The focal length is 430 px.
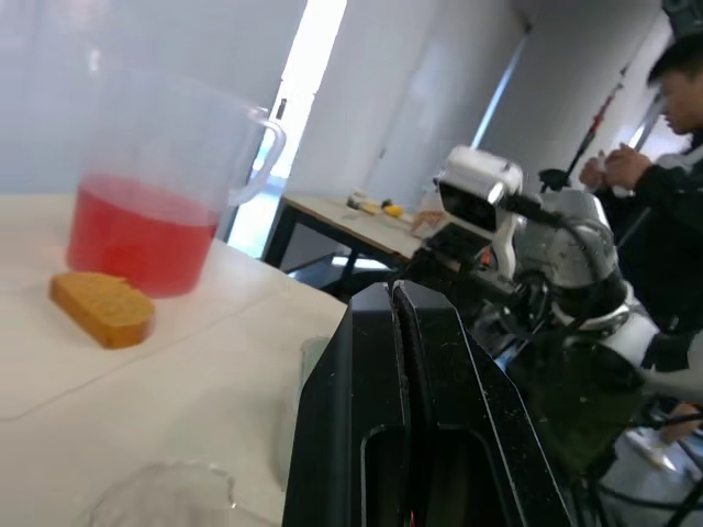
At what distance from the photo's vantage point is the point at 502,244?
30.0 cm

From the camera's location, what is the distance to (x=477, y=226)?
28.8 cm

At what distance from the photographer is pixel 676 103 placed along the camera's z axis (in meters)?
0.98

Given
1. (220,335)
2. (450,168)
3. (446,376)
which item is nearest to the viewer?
(446,376)

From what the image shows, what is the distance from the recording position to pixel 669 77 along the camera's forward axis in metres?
0.98

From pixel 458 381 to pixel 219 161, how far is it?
1.727ft

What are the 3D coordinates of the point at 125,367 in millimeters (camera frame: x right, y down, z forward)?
(-207, 93, 393)

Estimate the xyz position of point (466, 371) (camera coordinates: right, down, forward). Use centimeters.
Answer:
(1.7, 1.6, 6.3)

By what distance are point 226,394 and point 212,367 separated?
0.04 meters

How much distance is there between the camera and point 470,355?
6.6cm

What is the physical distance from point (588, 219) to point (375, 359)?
0.32m

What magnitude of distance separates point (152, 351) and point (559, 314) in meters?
0.38

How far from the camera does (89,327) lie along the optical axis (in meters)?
0.41

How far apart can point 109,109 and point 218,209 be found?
0.533 feet

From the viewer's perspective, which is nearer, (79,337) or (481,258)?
(481,258)

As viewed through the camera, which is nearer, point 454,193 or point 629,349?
point 454,193

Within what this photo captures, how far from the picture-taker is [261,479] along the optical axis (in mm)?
330

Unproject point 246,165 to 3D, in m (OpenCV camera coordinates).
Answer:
(-0.141, -0.134, 0.576)

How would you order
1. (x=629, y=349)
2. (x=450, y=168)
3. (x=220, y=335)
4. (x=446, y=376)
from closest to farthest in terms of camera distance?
(x=446, y=376), (x=450, y=168), (x=629, y=349), (x=220, y=335)

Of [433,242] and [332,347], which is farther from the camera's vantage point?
[433,242]

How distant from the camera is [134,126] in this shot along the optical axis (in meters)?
0.46

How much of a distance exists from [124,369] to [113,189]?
8.07 inches

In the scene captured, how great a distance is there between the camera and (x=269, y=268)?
2.570 feet
